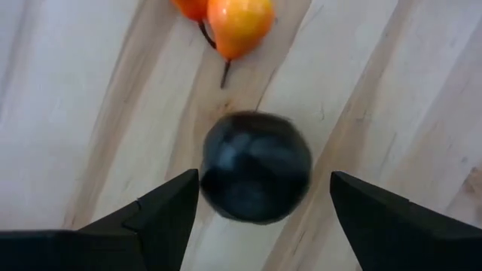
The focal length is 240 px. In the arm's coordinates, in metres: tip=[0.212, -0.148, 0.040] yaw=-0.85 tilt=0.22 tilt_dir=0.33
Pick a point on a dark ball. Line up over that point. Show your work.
Dark ball: at (256, 167)
Going straight down, the gripper lands at: (265, 180)
Error right in the picture ≈ -0.006 m
Error up in the picture ≈ 0.010 m
Picture right, in the arm's axes = (cos(yaw), sin(yaw)) = (cos(-0.85), sin(-0.85)) = (0.660, -0.751)
Picture up, in the arm's axes = (-sin(yaw), cos(yaw)) = (0.751, 0.660)
Move = error right · picture right + error up · picture up = -0.006 · (0.660, -0.751) + 0.010 · (0.751, 0.660) = (0.004, 0.011) m
Target = tip + move = (0.212, -0.148) + (0.004, 0.011) = (0.216, -0.137) m
Distance to move = √(0.004² + 0.011²) = 0.012 m
Lined up already (within 0.02 m)? 0.012 < 0.02, so yes
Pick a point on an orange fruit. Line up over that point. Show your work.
Orange fruit: at (240, 24)
Going straight down, the gripper lands at: (265, 180)
Error right in the picture ≈ -0.010 m
Error up in the picture ≈ 0.067 m
Picture right, in the arm's axes = (cos(yaw), sin(yaw)) = (cos(-0.85), sin(-0.85)) = (0.660, -0.751)
Picture up, in the arm's axes = (-sin(yaw), cos(yaw)) = (0.751, 0.660)
Move = error right · picture right + error up · picture up = -0.010 · (0.660, -0.751) + 0.067 · (0.751, 0.660) = (0.044, 0.052) m
Target = tip + move = (0.212, -0.148) + (0.044, 0.052) = (0.256, -0.096) m
Distance to move = √(0.044² + 0.052²) = 0.068 m
Lined up already (within 0.02 m)? 0.068 ≥ 0.02, so no
